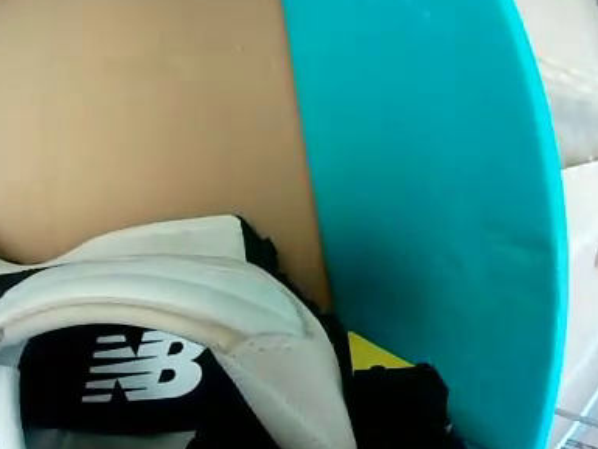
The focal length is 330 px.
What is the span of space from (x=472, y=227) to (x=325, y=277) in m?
0.113

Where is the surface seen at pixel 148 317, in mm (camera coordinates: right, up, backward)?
(-34, -21, -67)

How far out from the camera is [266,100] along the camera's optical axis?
0.569 feet

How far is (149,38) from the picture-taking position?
0.485 feet

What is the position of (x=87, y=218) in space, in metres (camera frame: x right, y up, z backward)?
(-0.108, 0.002, -0.141)

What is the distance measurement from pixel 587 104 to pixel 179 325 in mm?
3489

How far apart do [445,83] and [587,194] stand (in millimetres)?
2891

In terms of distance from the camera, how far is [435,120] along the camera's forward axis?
9.0 cm

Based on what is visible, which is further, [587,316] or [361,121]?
[587,316]

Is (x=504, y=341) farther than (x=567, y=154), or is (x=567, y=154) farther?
(x=567, y=154)

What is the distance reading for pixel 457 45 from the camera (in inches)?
2.92

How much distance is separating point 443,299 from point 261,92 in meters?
0.141

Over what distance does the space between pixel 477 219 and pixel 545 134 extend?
3.2cm

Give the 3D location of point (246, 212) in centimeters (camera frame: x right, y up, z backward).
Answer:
(-2.8, 0.6, -17.1)

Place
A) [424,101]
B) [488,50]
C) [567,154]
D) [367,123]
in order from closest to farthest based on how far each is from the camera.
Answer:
[488,50] < [424,101] < [367,123] < [567,154]

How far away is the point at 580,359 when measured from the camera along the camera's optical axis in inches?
75.46

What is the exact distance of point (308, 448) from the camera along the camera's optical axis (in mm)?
61

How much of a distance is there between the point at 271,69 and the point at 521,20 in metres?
0.142

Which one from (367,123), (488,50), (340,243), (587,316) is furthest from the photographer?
(587,316)

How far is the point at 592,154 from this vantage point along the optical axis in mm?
1983

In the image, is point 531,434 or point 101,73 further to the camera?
point 101,73

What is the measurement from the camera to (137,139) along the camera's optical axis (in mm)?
150

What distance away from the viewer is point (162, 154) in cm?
15.5
